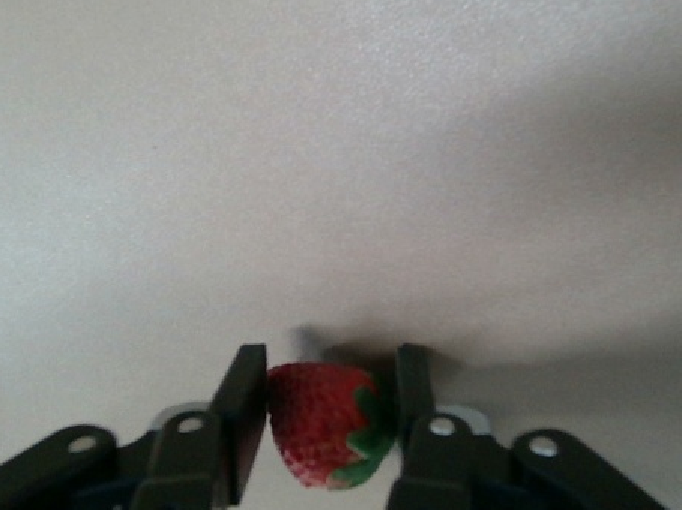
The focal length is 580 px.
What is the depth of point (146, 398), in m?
0.204
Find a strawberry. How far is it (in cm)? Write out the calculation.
Pixel: (323, 423)
Opposite edges: (331, 362), (331, 489)
Span in pixels = 489 - 362 = 127 px
Real span ≈ 3.0 cm
Depth = focal length × real span / span in pixels = 580 × 3.0 / 127 = 13.7 cm
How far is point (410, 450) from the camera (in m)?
0.110
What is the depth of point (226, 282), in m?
0.179
